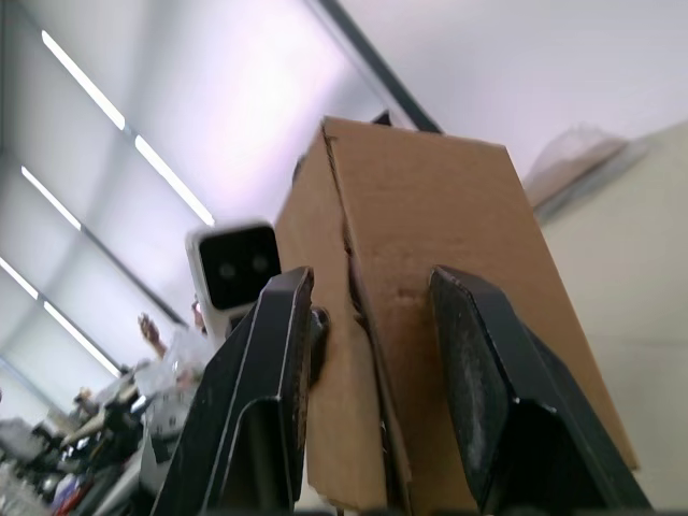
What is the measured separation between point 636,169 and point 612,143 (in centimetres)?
7.1

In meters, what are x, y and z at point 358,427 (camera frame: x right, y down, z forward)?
(0.003, 0.040, 0.096)

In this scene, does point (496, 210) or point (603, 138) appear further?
point (603, 138)

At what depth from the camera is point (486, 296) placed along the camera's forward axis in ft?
0.25

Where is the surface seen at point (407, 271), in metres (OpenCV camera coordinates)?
(0.016, 0.004, 0.103)

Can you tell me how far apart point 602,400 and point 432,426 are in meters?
0.05

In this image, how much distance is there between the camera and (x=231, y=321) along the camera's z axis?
0.675ft

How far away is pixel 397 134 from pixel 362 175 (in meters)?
0.02

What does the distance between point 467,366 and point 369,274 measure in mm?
33

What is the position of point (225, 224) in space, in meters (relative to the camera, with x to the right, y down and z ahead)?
(-0.058, -0.015, 0.206)

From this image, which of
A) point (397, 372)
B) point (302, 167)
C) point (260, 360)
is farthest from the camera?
point (302, 167)

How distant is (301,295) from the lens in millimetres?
80

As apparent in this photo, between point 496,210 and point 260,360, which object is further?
point 496,210

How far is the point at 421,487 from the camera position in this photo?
0.262ft

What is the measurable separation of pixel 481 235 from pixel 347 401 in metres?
0.06

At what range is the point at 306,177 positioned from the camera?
126mm

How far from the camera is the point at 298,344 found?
0.07 meters

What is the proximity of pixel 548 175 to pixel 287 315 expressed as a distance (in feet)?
2.02

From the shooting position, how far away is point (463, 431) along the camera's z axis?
74mm

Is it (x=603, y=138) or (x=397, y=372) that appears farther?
(x=603, y=138)

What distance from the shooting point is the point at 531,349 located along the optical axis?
65 millimetres

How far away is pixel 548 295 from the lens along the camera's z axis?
12.2cm

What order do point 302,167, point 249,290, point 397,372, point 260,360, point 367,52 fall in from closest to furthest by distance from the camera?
point 260,360 → point 397,372 → point 302,167 → point 249,290 → point 367,52
